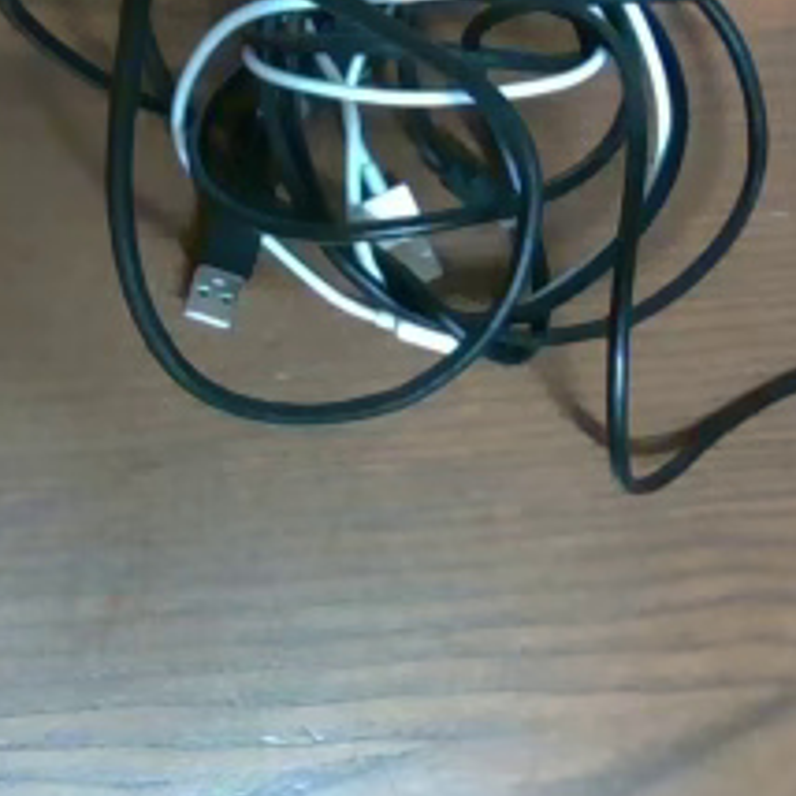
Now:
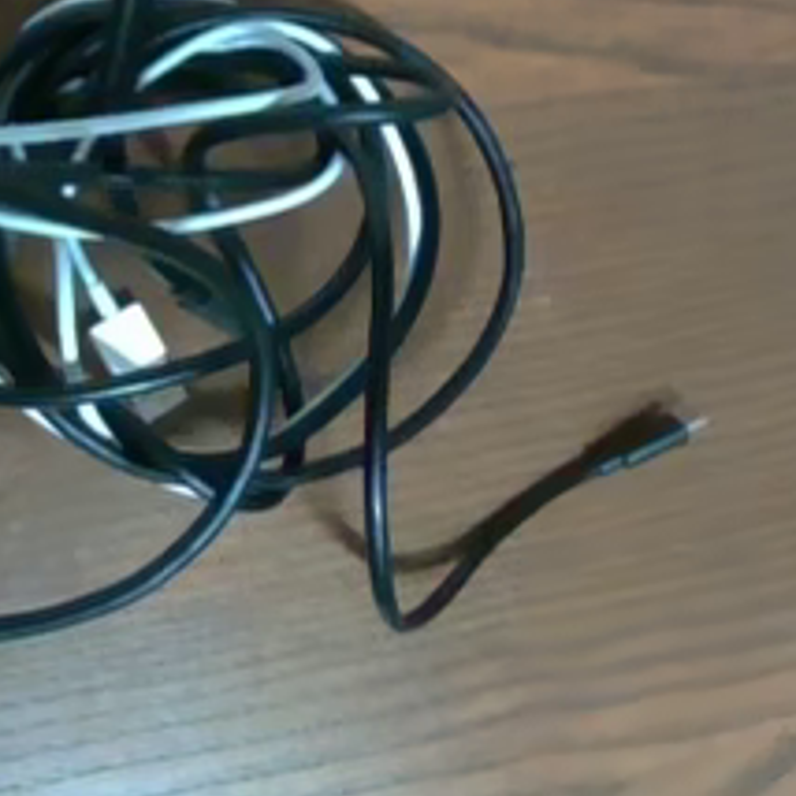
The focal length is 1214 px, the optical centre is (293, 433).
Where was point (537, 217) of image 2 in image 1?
[779, 134]
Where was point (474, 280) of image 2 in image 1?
[714, 190]
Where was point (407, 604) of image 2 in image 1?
[637, 471]
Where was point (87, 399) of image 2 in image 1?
[364, 238]
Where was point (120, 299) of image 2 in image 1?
[389, 180]
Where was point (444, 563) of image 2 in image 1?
[666, 451]
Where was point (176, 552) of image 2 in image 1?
[440, 368]
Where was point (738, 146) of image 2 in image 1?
out of view
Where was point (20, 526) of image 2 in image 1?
[286, 375]
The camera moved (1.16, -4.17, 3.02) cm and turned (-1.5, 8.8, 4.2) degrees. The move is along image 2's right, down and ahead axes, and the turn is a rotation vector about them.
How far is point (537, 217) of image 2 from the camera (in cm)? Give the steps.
Match in image 1: (779, 134)
Lens distortion: small
Without the rotation = (779, 134) rotated by (1.5, -8.8, -4.2) degrees = (553, 88)
Shift in y = 88 − 217 = -129 px
Pixels from centre = 88 − 433 = -345 px
Depth = (focal length × move down − pixels from centre × move ahead) ÷ shift = (1214 × (-4.17) − (-345) × 3.02) ÷ (-129) = (-5062.38 − (-1041.9)) ÷ (-129) = -4020.48 ÷ (-129) = 31.2 cm
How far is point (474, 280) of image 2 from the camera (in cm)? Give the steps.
Match in image 1: (714, 190)
Lens distortion: small
Without the rotation = (714, 190) rotated by (1.5, -8.8, -4.2) degrees = (497, 144)
Shift in y = 144 − 280 = -136 px
Pixels from centre = 144 − 433 = -289 px
Depth = (focal length × move down − pixels from centre × move ahead) ÷ shift = (1214 × (-4.17) − (-289) × 3.02) ÷ (-136) = (-5062.38 − (-872.78)) ÷ (-136) = -4189.6 ÷ (-136) = 30.8 cm
